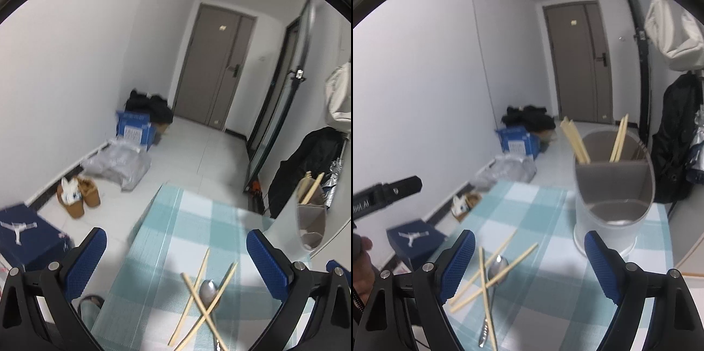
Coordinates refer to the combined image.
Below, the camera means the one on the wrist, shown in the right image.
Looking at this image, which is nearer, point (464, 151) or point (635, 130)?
point (464, 151)

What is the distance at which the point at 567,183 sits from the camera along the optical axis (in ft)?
3.694

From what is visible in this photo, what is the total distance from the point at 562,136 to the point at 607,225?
6.056 feet

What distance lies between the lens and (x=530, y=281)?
219mm

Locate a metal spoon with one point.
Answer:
(498, 267)

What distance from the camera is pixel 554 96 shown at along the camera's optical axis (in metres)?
2.353

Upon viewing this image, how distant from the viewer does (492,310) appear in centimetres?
18.0

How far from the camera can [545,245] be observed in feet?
0.891

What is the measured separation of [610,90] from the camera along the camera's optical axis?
1922 millimetres

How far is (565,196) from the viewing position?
371 millimetres

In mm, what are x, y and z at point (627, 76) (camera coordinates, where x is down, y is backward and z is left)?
(-1375, -1666, -1328)

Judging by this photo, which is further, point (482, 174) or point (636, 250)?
point (482, 174)

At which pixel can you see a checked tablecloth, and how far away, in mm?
(548, 216), 329 mm

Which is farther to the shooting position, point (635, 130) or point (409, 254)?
point (635, 130)

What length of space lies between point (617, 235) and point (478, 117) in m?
1.236

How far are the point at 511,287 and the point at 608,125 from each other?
2435mm

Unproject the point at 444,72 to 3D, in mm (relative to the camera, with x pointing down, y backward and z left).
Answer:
(-680, -831, 544)

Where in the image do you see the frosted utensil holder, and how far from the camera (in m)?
(613, 205), 0.186 m

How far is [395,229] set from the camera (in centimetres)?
64.0

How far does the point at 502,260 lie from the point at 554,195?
7.48 inches
